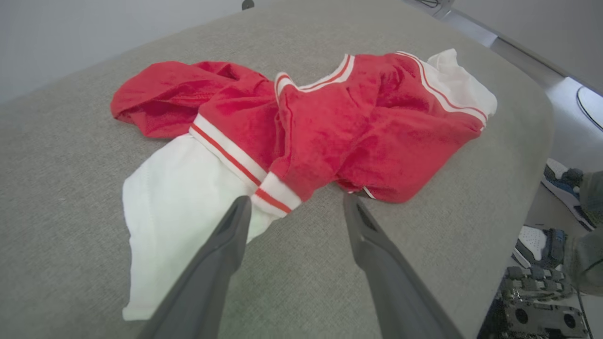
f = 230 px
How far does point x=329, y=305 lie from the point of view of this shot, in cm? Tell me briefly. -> Seen from the camera, point x=329, y=305 lies at a depth of 16.0 cm.
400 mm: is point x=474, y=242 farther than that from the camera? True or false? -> false
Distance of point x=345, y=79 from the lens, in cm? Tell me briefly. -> The z-distance from the camera to point x=345, y=79 is 19.2 cm.
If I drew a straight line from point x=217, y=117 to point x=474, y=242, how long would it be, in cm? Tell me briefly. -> As the crow flies, point x=217, y=117 to point x=474, y=242 is 25.1 cm.
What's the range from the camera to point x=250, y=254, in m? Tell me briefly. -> The estimated depth of point x=250, y=254 from the camera is 0.165 m.
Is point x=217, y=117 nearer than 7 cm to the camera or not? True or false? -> false
